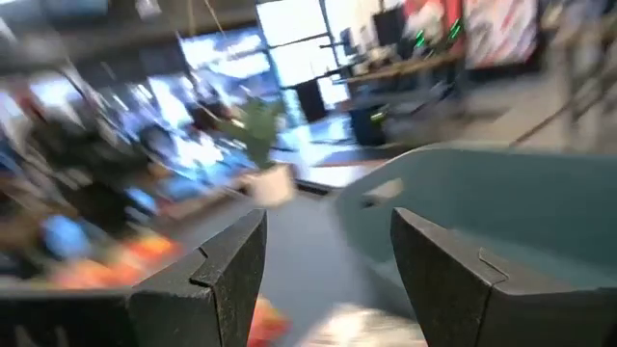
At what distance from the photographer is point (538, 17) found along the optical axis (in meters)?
3.255

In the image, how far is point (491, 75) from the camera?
363.9 cm

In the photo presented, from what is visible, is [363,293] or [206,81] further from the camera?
[206,81]

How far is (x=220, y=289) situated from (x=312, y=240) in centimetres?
41.3

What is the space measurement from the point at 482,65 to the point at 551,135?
1428 millimetres

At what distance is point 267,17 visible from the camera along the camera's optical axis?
3.768 meters

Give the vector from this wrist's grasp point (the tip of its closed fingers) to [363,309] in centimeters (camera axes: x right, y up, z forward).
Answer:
(3.9, -10.0, 15.9)

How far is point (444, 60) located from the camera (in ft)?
11.529

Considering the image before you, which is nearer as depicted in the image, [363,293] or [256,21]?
[363,293]

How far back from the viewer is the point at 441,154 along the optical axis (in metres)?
0.384

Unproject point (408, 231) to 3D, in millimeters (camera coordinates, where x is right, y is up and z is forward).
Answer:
(30, -18, 92)

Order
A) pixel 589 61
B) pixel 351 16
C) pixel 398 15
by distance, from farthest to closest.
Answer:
pixel 351 16, pixel 398 15, pixel 589 61

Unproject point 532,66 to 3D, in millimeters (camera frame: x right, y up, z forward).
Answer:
(2494, 1162, 3412)

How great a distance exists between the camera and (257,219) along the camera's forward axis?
94 mm

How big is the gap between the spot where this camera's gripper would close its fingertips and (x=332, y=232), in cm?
37.2

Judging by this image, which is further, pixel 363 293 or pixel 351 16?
pixel 351 16

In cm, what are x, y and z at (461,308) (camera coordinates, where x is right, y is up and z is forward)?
(3.4, -3.0, 6.8)

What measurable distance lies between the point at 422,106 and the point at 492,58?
97.1 centimetres

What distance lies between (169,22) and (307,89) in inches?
64.59

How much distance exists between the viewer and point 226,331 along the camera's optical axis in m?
0.067

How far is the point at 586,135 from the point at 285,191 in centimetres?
270.6

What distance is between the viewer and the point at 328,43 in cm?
400.9

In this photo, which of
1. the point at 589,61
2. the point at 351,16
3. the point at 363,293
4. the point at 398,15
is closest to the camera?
the point at 363,293

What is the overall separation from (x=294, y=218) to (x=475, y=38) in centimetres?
382.9

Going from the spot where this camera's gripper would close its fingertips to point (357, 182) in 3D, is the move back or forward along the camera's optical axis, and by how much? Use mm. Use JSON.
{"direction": "forward", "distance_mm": 249}

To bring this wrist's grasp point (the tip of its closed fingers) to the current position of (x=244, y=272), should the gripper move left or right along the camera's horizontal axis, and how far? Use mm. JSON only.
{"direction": "left", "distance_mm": 26}

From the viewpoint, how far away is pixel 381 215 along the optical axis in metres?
0.375
